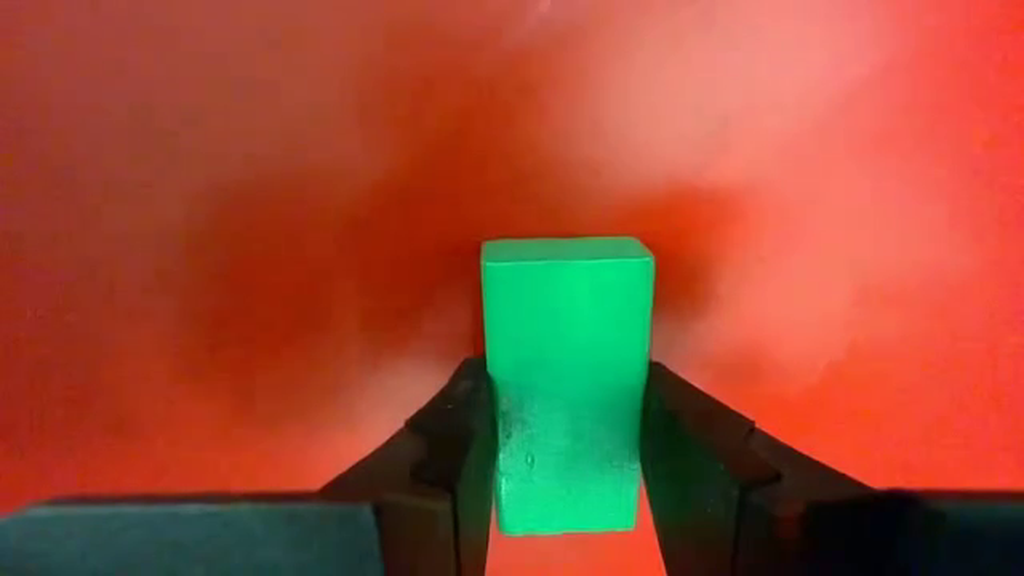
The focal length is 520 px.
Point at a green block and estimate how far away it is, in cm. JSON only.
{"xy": [567, 285], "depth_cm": 9.3}
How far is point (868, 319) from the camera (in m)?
0.128
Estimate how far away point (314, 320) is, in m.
0.111
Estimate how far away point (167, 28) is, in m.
0.088
